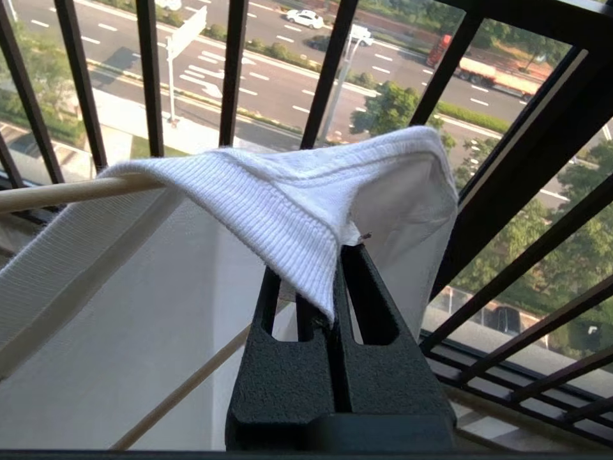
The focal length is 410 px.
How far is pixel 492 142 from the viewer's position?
53.5cm

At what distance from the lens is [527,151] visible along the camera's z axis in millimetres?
502

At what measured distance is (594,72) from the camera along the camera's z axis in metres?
0.422

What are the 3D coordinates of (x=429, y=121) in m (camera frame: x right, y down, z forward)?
(0.150, -0.133, 0.515)

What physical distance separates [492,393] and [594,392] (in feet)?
0.669

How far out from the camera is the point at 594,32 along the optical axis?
38.2 cm

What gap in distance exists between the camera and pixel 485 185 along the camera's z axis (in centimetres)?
55.0

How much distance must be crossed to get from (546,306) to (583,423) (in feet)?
1.226

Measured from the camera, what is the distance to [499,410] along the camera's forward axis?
907mm

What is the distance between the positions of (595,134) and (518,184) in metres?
0.096

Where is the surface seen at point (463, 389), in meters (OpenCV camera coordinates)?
(0.330, 0.335, 0.881)

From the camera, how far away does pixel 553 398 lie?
2.902ft

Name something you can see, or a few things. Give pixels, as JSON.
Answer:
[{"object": "garment", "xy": [277, 199]}]

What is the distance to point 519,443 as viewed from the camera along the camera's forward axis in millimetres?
887
